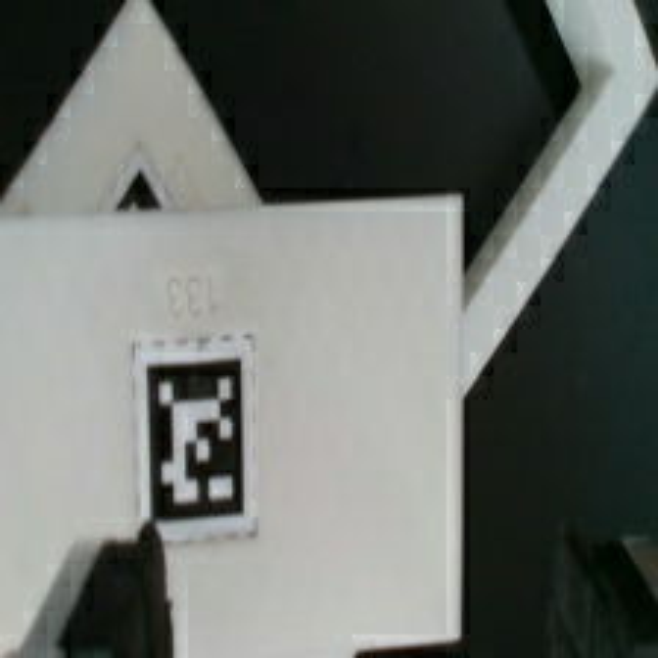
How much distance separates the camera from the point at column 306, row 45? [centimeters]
Roughly 26.0 cm from the viewpoint.

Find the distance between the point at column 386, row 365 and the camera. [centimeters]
It's 10.5 cm away.

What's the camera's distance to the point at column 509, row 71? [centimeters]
26.7 cm from the camera.

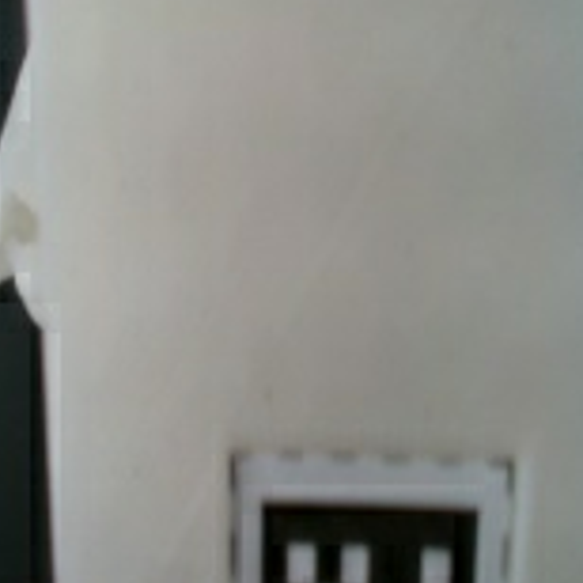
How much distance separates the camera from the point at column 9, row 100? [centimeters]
Roughly 23.6 cm from the viewpoint.

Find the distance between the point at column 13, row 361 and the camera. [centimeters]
It's 24.4 cm away.

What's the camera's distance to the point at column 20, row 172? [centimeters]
10.9 cm from the camera.

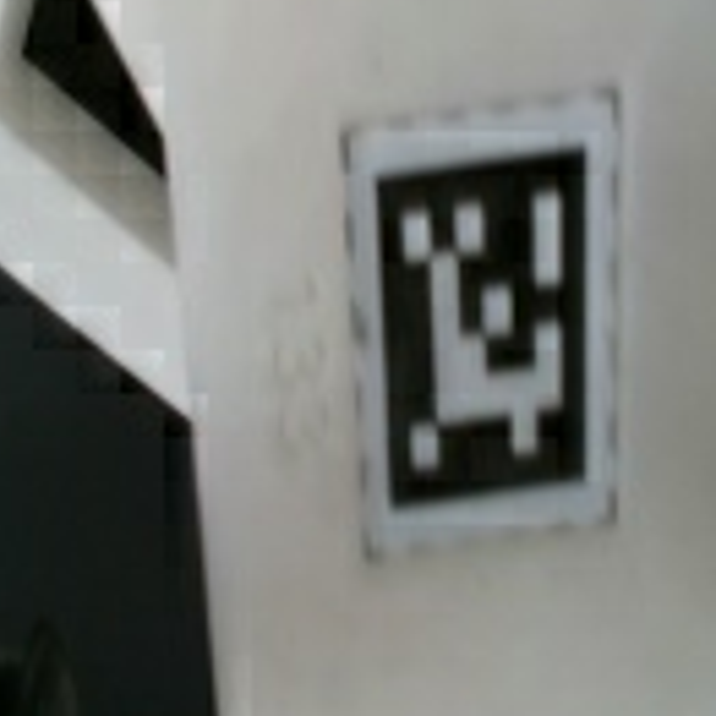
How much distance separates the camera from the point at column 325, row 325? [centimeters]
Roughly 8.2 cm from the viewpoint.

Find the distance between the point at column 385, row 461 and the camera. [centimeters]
It's 8.5 cm away.

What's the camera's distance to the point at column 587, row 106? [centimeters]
7.7 cm from the camera.

